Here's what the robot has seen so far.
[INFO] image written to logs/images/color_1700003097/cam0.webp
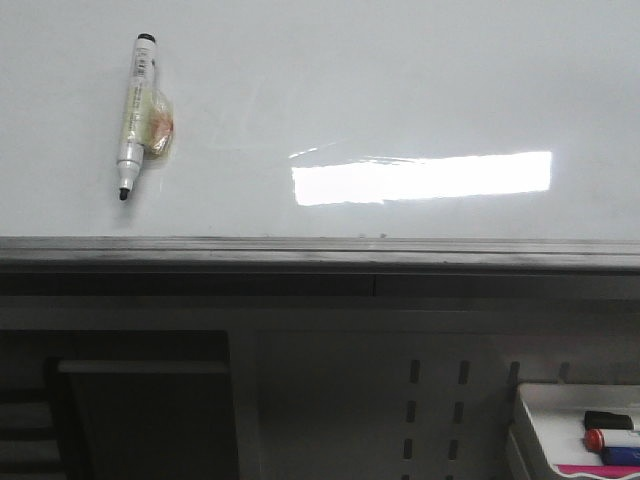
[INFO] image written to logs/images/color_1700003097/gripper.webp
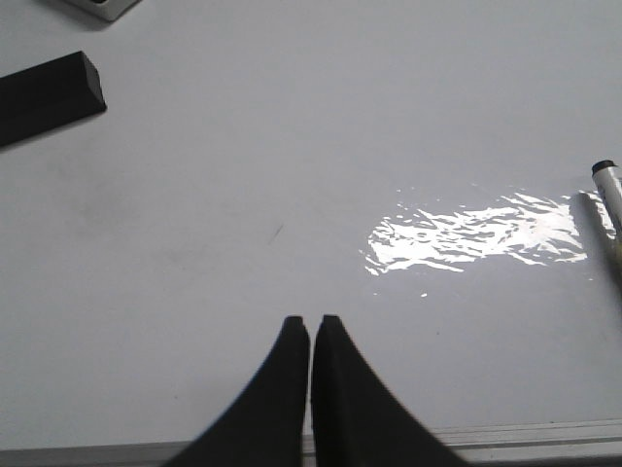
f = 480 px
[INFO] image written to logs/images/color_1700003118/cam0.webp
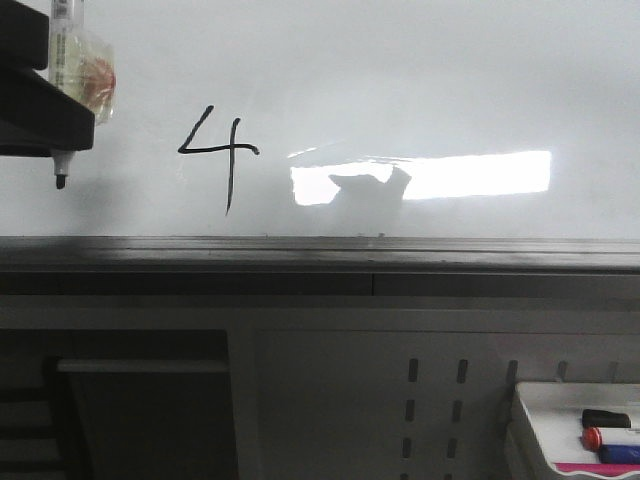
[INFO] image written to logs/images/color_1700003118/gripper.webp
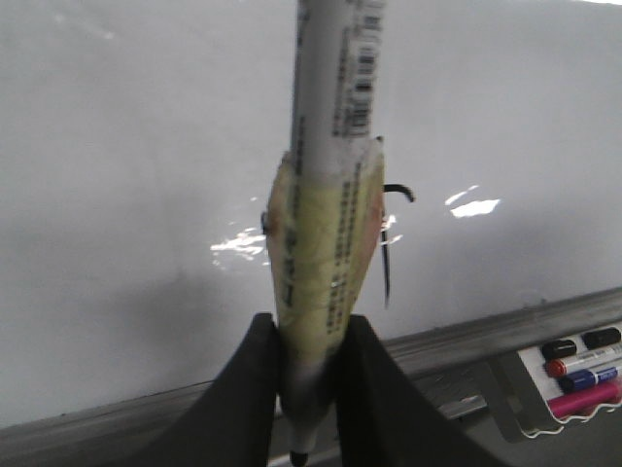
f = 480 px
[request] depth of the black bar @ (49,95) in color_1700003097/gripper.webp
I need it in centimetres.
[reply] That's 40 cm.
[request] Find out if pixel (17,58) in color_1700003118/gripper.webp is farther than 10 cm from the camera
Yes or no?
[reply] Yes.
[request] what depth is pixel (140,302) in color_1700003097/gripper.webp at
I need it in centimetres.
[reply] Close to 33 cm.
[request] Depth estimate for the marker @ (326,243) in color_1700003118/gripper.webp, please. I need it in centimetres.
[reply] Maybe 10 cm.
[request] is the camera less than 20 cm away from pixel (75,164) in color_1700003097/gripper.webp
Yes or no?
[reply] No.
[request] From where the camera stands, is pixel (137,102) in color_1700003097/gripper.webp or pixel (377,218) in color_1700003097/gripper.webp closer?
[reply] Closer: pixel (377,218) in color_1700003097/gripper.webp
